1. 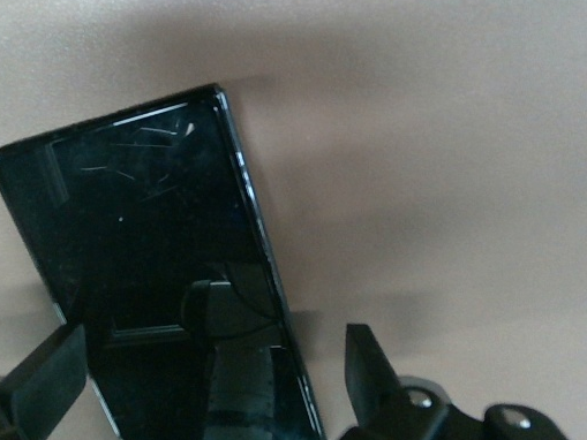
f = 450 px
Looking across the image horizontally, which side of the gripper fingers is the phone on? left
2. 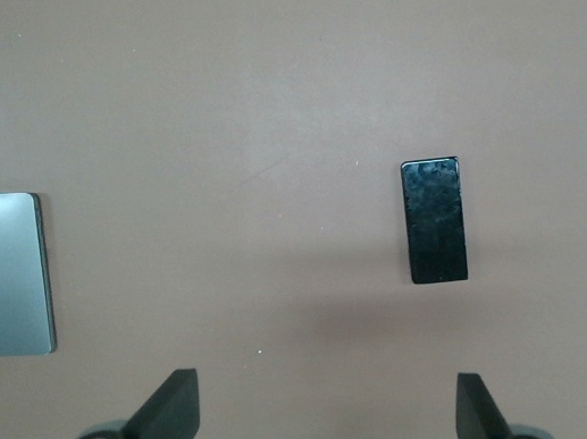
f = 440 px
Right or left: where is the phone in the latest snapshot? right
